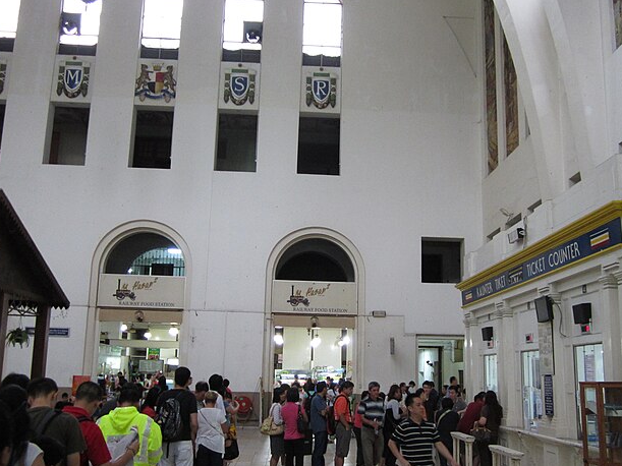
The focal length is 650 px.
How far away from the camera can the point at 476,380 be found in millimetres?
12117

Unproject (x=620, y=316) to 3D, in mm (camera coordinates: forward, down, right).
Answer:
(6982, 922, 3398)

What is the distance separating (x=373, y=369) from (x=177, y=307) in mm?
6245

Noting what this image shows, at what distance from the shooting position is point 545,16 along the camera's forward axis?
47.0ft

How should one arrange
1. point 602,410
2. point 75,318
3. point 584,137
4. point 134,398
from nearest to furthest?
point 134,398
point 602,410
point 584,137
point 75,318

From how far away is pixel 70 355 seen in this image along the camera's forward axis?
753 inches

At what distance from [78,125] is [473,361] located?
55.5ft

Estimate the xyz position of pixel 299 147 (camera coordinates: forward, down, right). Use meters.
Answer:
(24.96, -3.31, -0.42)

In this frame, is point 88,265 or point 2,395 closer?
point 2,395

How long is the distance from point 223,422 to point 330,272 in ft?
50.4

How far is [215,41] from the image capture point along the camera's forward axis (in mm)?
21369

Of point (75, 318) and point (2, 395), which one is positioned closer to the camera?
point (2, 395)

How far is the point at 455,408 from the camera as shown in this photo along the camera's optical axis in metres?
12.3

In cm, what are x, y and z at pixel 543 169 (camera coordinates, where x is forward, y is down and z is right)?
(1388, -138, 503)

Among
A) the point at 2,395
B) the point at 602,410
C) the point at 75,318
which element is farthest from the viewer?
the point at 75,318

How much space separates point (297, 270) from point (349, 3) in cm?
945

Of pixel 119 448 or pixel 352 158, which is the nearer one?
pixel 119 448

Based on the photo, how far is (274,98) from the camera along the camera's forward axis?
21123 millimetres

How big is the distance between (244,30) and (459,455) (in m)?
16.0

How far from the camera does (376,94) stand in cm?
2128

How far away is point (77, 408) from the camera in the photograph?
163 inches

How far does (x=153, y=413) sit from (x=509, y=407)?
5.63 meters

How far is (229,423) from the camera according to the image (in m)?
9.15
